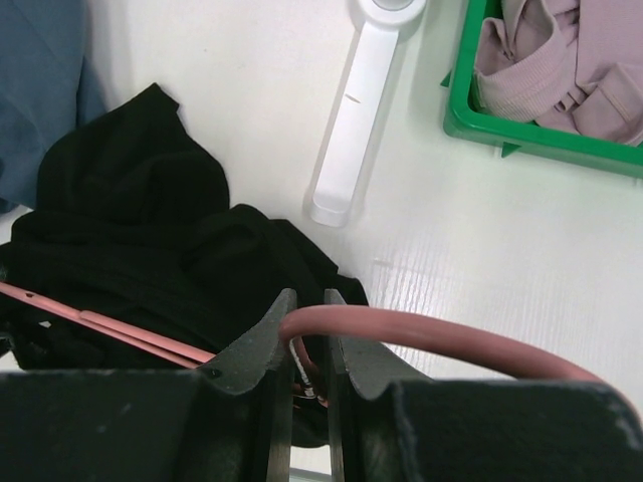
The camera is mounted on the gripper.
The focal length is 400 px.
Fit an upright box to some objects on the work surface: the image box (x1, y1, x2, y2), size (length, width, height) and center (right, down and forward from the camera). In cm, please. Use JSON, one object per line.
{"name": "white plastic handle", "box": [310, 22, 399, 227], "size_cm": [16.0, 3.0, 2.7], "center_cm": [2.5, -8.9, 30.7]}

